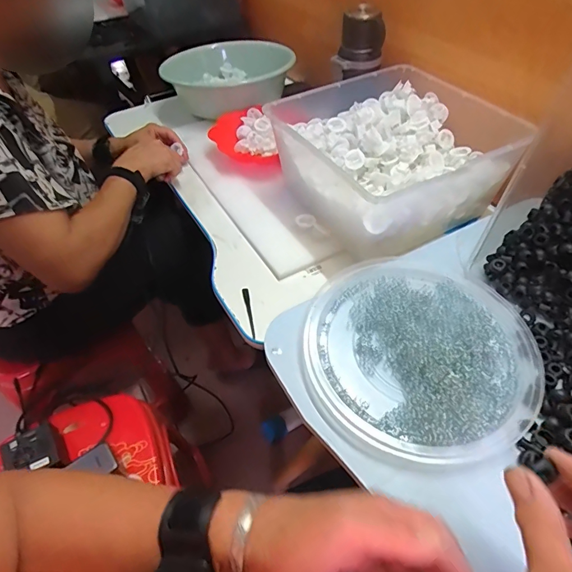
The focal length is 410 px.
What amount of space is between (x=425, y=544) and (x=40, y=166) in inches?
24.70

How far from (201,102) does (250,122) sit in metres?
0.15

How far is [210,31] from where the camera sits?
1.20 m

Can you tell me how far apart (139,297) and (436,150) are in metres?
0.61

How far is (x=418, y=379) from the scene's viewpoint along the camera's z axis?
0.40 meters

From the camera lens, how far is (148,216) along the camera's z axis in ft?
2.39

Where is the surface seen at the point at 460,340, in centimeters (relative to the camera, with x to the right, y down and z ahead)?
(18.3, 5.7, 43.1)

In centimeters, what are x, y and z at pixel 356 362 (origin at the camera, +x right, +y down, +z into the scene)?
(7.4, 8.1, 43.2)

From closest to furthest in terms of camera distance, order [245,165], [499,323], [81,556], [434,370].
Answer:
[81,556]
[434,370]
[499,323]
[245,165]

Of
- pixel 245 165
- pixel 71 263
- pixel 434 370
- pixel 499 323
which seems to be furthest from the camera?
pixel 245 165

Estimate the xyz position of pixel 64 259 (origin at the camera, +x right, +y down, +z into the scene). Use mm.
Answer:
(-291, -35, 538)

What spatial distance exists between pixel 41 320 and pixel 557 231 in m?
0.82

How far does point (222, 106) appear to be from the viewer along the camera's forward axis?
2.988 ft

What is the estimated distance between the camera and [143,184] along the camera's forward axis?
2.276 ft

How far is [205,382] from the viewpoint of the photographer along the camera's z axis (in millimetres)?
1249

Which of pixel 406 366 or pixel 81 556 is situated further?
pixel 406 366

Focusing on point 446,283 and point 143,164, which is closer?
point 446,283

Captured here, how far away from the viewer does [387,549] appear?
0.760ft

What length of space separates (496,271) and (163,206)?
21.38 inches

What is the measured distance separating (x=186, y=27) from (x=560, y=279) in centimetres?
113.2

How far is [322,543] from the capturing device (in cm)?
23.9

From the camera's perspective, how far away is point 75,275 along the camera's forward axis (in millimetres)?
560

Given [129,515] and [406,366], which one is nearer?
[129,515]
